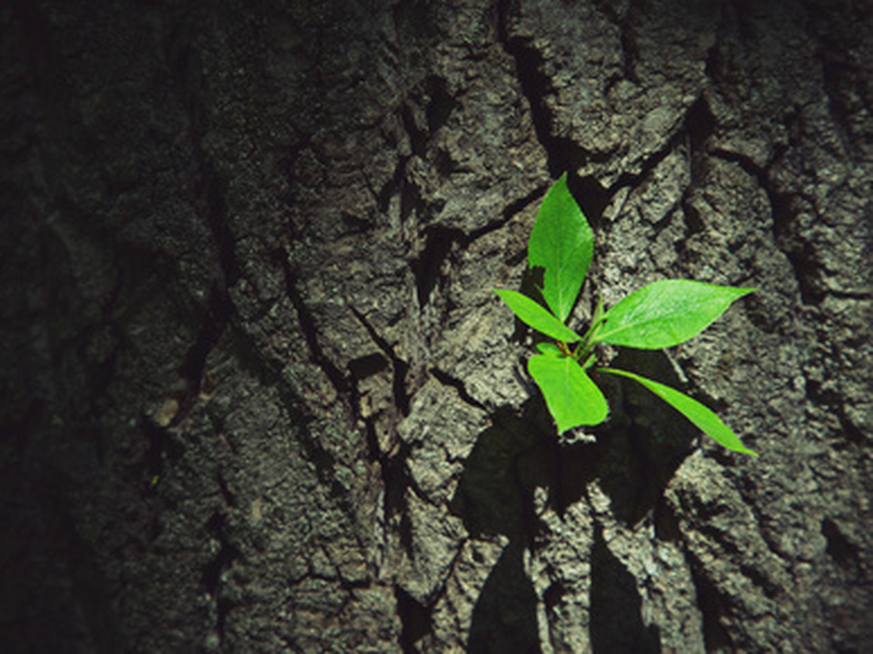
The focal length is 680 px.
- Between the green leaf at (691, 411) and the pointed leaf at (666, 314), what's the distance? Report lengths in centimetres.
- ~3.2 cm
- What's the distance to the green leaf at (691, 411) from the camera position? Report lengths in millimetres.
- I'd estimate 215 mm.
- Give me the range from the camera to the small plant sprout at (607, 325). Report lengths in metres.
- It's 0.229 m away.
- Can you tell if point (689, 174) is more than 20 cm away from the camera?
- yes
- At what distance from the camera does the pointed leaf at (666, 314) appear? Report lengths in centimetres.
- Roughly 22.4 cm.
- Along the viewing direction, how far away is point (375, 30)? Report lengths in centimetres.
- 23.7 cm, roughly.
